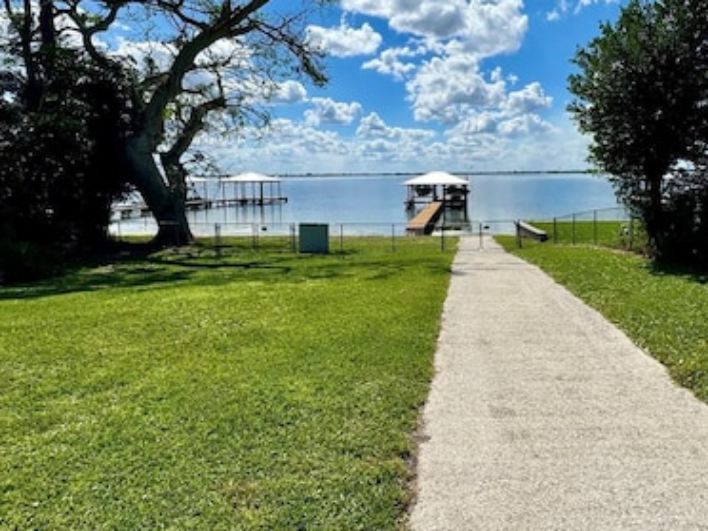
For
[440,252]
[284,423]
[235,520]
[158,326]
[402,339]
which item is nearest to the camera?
[235,520]

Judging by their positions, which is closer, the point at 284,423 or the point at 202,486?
the point at 202,486

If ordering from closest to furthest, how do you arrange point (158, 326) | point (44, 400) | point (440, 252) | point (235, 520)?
point (235, 520)
point (44, 400)
point (158, 326)
point (440, 252)

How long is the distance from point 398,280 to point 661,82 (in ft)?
22.9

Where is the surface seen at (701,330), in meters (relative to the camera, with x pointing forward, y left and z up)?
(5.58, -4.12, -0.78)

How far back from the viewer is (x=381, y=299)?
862 centimetres

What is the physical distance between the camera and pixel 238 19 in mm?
18514

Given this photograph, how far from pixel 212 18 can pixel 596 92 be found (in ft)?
46.1

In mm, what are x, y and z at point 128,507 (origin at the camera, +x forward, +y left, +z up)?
(3159, 1130, -1246)

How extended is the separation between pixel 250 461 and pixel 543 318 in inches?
187

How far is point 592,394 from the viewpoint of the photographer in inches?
168

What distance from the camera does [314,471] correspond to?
334 cm

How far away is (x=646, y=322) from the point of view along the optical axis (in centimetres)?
617

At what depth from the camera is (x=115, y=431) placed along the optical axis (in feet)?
13.8

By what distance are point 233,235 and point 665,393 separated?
22.1 meters

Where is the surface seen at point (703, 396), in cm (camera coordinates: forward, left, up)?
(396, -290, -110)

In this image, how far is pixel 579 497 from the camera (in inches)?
112

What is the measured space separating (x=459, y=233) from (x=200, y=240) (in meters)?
11.0

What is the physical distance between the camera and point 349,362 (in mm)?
5394

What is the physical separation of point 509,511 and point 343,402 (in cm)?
182

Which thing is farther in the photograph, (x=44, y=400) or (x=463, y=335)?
(x=463, y=335)

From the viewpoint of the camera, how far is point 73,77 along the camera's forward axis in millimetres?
18580

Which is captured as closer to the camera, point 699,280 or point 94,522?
point 94,522
